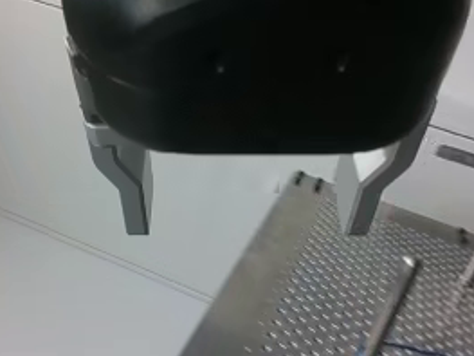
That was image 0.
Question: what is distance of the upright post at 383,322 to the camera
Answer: Around 0.4 m.

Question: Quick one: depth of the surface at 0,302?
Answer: The surface at 0,302 sits about 1.4 m away.

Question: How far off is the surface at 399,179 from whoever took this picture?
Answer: It's roughly 1.3 m from the lens.

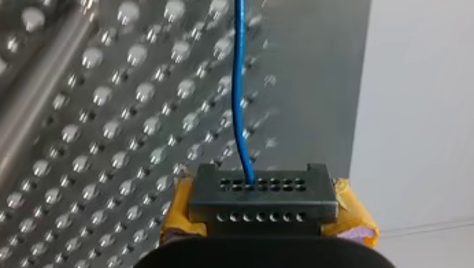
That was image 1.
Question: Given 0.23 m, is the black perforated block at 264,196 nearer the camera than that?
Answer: Yes

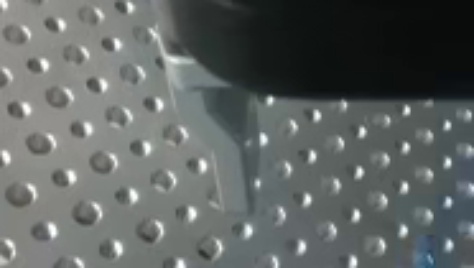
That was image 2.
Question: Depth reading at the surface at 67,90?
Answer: Depth: 0.3 m.

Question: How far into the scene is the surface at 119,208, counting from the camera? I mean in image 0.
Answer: About 1.6 m.

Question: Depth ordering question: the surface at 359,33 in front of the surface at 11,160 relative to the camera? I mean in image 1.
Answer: No

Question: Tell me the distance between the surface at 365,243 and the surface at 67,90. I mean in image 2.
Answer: Roughly 0.1 m.

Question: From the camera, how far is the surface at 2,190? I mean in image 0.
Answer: Its depth is about 1.7 m.

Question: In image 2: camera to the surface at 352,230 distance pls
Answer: The depth is 0.3 m.

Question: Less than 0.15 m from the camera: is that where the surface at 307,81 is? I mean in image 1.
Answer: No

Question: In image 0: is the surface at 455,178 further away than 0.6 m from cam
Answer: Yes

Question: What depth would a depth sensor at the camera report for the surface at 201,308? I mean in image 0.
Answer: 1.6 m.

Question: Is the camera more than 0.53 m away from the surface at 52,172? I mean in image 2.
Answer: No

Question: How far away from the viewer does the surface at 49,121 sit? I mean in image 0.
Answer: 1.5 m from the camera.

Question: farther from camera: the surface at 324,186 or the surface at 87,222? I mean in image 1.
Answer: The surface at 87,222, it's more distant.

